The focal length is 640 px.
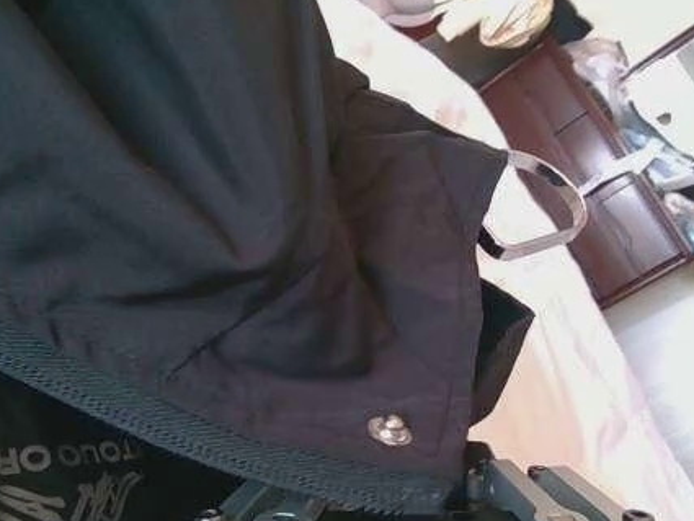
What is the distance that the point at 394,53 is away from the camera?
3.346 ft

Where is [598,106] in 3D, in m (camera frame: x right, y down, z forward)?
(1.079, -0.658, 2.750)

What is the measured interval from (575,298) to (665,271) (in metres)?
1.650

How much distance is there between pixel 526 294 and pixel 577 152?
7.016 feet

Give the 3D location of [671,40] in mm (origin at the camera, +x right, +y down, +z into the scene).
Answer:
(1537, -1042, 3032)

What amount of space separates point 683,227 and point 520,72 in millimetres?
991

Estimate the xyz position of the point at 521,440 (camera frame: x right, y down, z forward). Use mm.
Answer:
(149, 153, 529)

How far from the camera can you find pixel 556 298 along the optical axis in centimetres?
100.4

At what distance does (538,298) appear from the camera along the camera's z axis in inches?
34.60

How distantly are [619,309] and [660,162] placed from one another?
0.815 metres

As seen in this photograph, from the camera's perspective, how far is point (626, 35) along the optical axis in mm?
3141

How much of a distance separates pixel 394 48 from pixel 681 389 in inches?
104.19

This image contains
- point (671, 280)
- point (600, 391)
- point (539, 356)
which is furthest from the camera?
point (671, 280)

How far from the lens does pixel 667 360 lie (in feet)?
9.865

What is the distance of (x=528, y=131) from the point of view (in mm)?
2889

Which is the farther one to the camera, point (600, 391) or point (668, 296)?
point (668, 296)

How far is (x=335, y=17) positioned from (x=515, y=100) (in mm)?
2288

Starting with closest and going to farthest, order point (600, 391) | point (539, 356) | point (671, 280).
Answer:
1. point (539, 356)
2. point (600, 391)
3. point (671, 280)

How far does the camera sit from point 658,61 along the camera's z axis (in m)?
3.037

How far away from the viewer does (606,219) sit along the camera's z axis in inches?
106.33

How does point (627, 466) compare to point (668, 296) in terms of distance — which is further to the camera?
point (668, 296)

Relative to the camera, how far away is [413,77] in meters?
1.031
